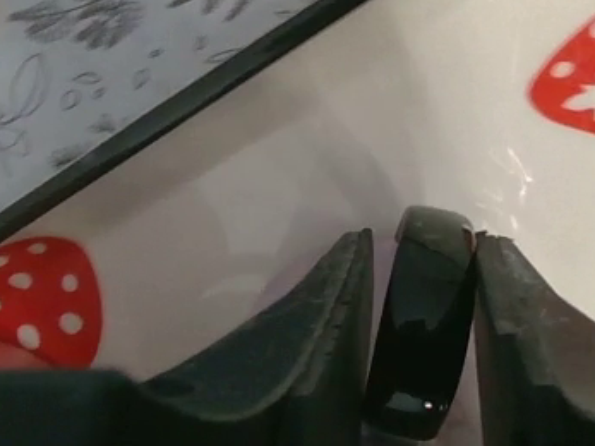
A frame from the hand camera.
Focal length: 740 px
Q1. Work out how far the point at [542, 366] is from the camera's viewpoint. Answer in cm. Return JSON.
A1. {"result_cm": 7.7}

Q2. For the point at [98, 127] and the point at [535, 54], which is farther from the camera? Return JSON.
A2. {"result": "point at [98, 127]"}

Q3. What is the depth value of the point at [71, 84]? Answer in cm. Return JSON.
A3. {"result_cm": 20.7}

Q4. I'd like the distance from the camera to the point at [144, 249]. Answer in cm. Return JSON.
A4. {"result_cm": 22.7}

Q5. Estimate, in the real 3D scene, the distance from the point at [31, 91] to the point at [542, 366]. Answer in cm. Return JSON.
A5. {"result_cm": 17.2}

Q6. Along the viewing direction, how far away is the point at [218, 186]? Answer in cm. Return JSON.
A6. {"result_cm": 20.9}

